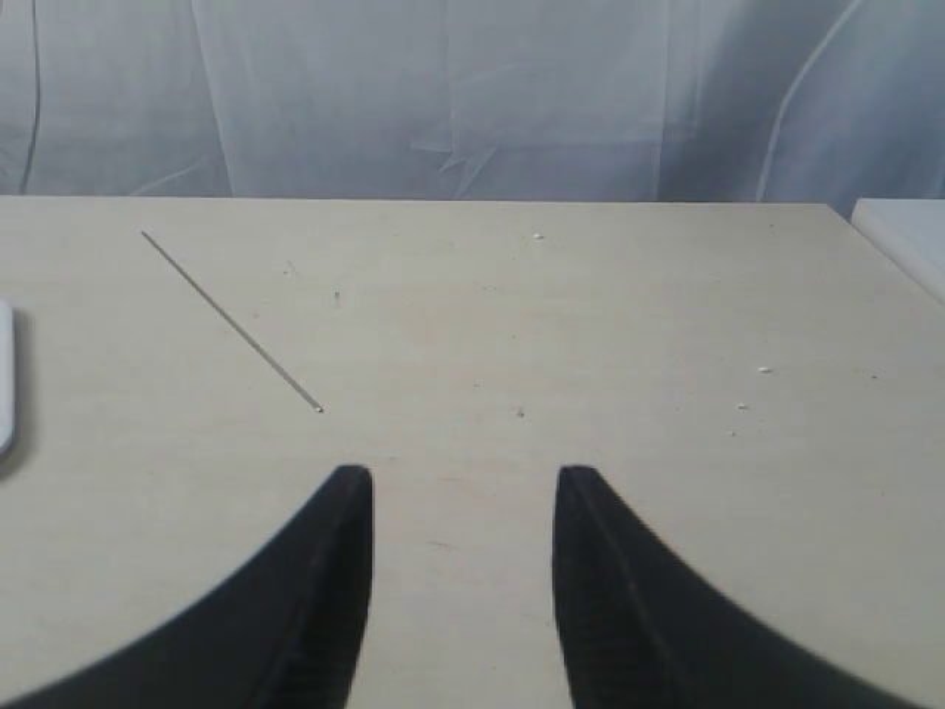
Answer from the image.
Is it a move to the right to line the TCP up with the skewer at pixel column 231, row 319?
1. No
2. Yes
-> 1. No
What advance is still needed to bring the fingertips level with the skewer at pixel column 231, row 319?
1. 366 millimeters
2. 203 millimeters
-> 1. 366 millimeters
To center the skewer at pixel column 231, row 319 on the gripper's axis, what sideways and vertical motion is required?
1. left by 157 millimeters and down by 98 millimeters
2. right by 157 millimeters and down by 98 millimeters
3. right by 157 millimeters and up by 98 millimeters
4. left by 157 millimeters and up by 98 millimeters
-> 1. left by 157 millimeters and down by 98 millimeters
